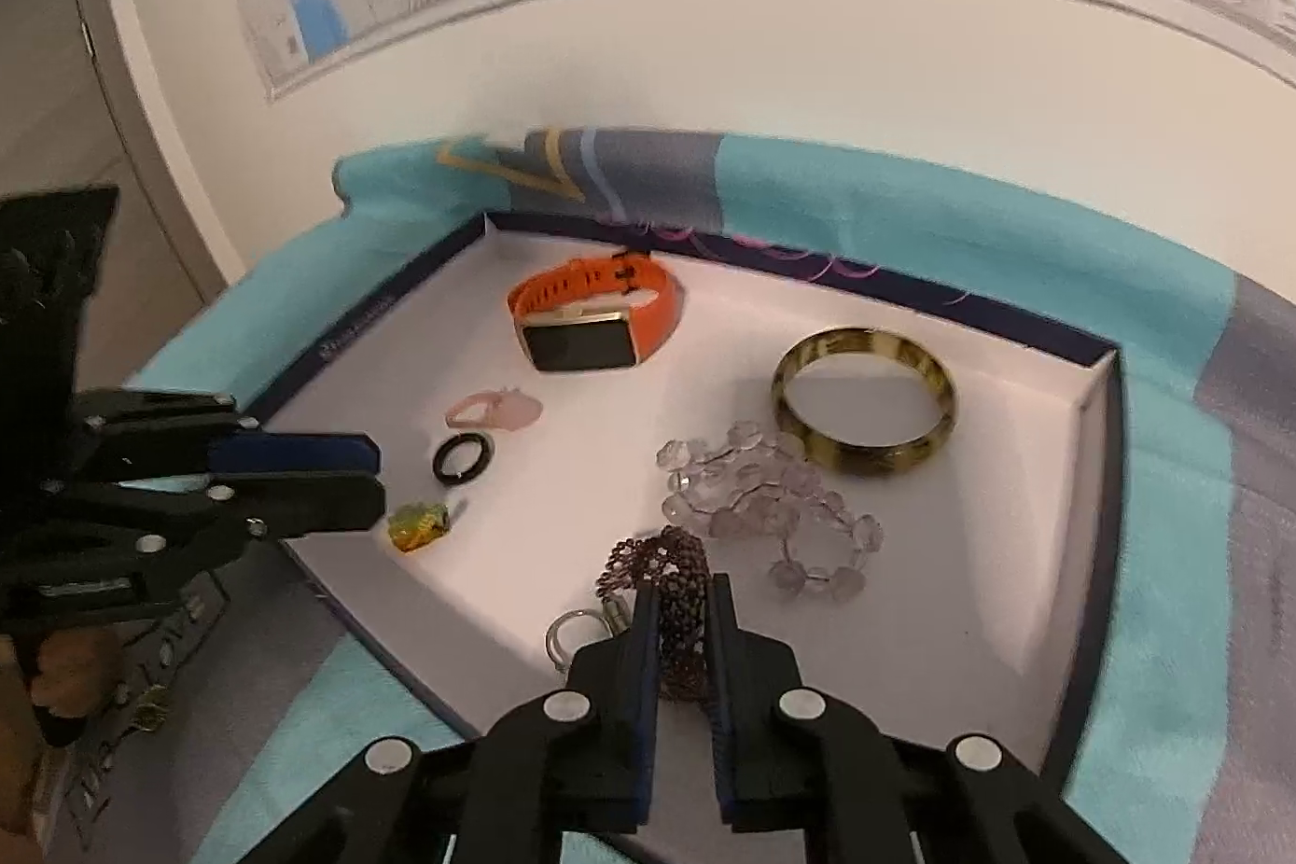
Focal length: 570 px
To grasp the orange watch, the gripper must open about 6.4 centimetres.
In this image, the depth of the orange watch is roughly 20.0 centimetres.
